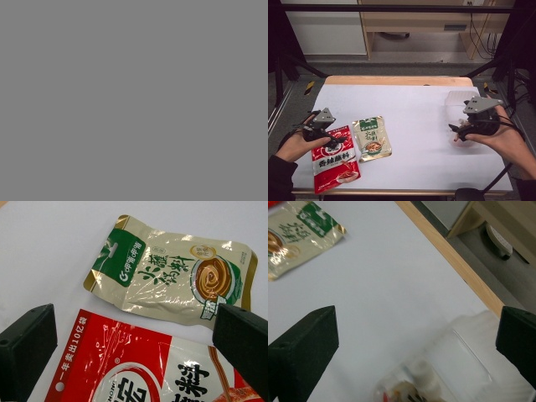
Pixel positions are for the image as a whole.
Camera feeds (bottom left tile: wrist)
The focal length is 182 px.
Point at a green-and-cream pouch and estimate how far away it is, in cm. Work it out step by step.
Location: (171, 280)
Opposite edges: (98, 256), (250, 294)
Span in pixels = sqrt((250 - 98)^2 + (294 - 256)^2) = 157 px
Physical span ≈ 17.6 cm
Depth = focal length * physical span / span in pixels = 182 * 17.6 / 157 = 20.4 cm
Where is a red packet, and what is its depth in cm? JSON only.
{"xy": [138, 367], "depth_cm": 18.0}
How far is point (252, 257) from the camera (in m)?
0.213
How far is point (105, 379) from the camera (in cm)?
17.8
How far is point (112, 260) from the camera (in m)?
0.218
